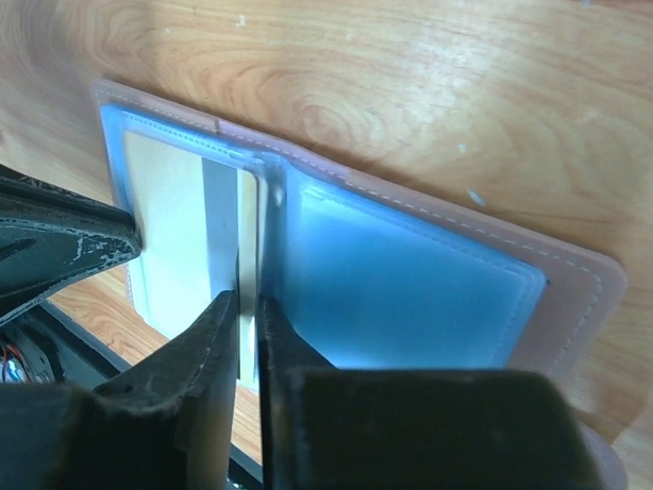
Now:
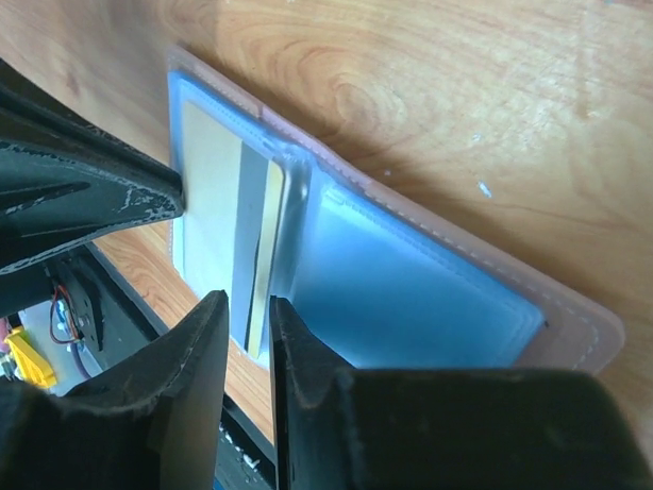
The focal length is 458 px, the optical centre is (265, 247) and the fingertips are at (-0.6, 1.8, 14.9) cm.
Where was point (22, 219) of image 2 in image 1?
out of view
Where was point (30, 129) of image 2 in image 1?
out of view
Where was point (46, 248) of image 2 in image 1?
out of view
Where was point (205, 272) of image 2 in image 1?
[176, 307]
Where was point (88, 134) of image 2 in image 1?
[24, 187]
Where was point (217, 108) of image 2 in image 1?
[167, 132]
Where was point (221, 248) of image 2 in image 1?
[192, 277]
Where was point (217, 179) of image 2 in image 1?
[177, 206]
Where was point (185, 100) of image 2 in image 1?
[126, 132]
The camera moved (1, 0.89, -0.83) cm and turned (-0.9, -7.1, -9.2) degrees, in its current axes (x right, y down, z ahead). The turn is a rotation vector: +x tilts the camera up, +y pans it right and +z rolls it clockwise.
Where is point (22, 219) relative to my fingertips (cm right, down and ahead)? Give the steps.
In image 1: out of view, so can't triangulate
Estimated depth ≈ 16.7 cm
Right of the camera = (x - centre x) · depth / focal length = (22 - 265) · 16.7 / 458 = -8.9 cm
Down from the camera = (y - centre y) · depth / focal length = (219 - 247) · 16.7 / 458 = -1.0 cm
Offset = (right, down, depth) - fingertips = (-8.9, -1.0, 16.7) - (-0.6, 1.8, 14.9) = (-8.3, -2.8, 1.8) cm
If I closed now, would that point be between the fingertips? no
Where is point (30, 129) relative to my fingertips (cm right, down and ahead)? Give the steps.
In image 1: out of view, so can't triangulate
Estimated depth ≈ 14.4 cm
Right of the camera = (x - centre x) · depth / focal length = (30 - 265) · 14.4 / 458 = -7.4 cm
Down from the camera = (y - centre y) · depth / focal length = (129 - 247) · 14.4 / 458 = -3.7 cm
Offset = (right, down, depth) - fingertips = (-7.4, -3.7, 14.4) - (-0.6, 1.8, 14.9) = (-6.8, -5.5, -0.5) cm
If I closed now, would that point be between the fingertips? no
